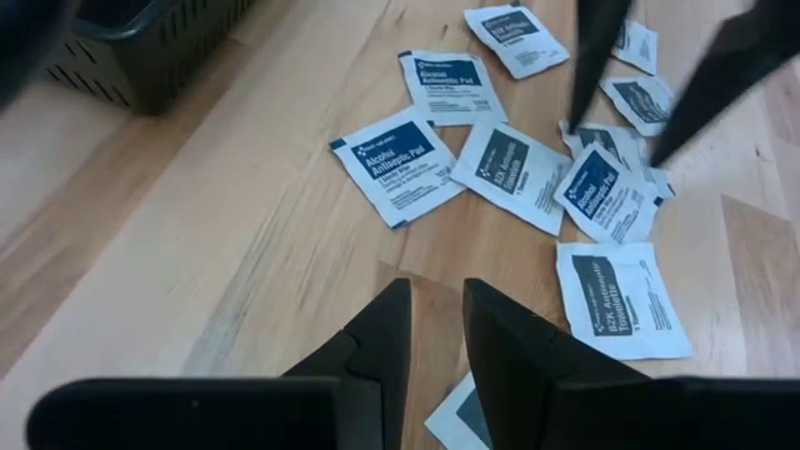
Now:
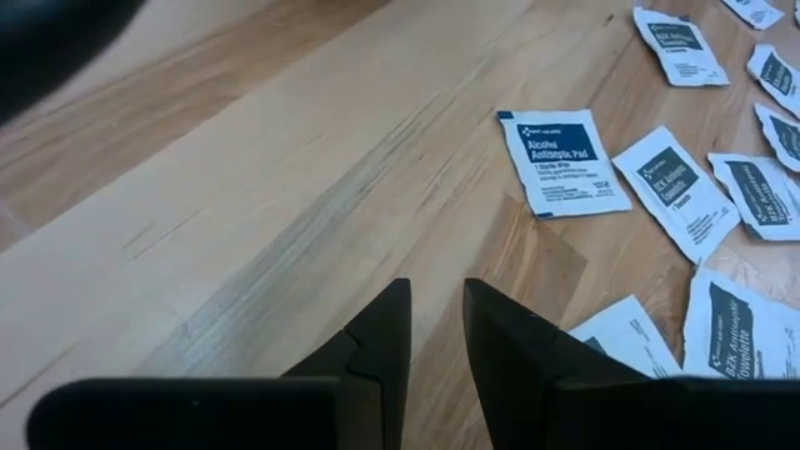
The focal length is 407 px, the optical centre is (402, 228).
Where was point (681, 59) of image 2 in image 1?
[520, 48]
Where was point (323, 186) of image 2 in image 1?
[198, 328]
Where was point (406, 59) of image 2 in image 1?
[250, 157]
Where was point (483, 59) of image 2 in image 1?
[327, 125]
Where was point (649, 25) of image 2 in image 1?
[483, 24]
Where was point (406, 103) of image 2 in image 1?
[261, 205]
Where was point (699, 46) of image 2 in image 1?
[535, 29]
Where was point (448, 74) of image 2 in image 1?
[295, 156]
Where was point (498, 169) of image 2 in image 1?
[365, 238]
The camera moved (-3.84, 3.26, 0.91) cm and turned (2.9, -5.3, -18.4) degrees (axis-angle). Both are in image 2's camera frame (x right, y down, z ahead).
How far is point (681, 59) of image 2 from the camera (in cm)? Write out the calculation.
Same point in image 1: (520, 48)
Lens distortion: small
Corrected for the turn = (520, 48) rotated by (-2.9, 5.3, 18.4) degrees = (608, 118)
Shift in x = 608 − 681 = -73 px
Pixels from centre = 608 − 402 = 206 px
Depth = (focal length × move right − pixels from centre × move ahead) / shift = (407 × (-3.84) − 206 × 0.91) / (-73) = (-1562.88 − 187.46) / (-73) = -1750.34 / (-73) = 24.0 cm
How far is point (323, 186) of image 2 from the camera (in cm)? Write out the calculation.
Same point in image 1: (198, 328)
Lens distortion: small
Corrected for the turn = (198, 328) rotated by (-2.9, 5.3, 18.4) degrees = (218, 283)
Shift in x = 218 − 323 = -105 px
Pixels from centre = 218 − 402 = -184 px
Depth = (focal length × move right − pixels from centre × move ahead) / shift = (407 × (-3.84) − (-184) × 0.91) / (-105) = (-1562.88 − (-167.44)) / (-105) = -1395.44 / (-105) = 13.3 cm
